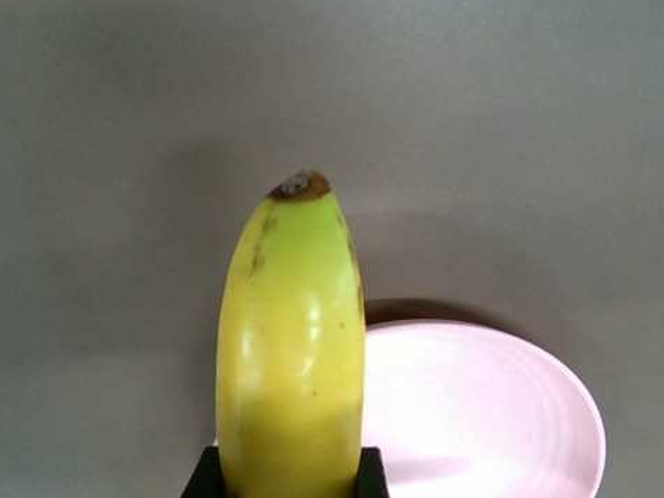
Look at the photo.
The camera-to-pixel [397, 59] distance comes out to 206mm.
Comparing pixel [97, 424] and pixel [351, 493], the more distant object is pixel [97, 424].
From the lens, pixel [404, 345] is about 247mm away.
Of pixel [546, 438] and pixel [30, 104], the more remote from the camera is pixel [546, 438].
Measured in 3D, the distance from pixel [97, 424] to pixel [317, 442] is 186mm.
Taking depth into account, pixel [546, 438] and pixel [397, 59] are 200mm apart.
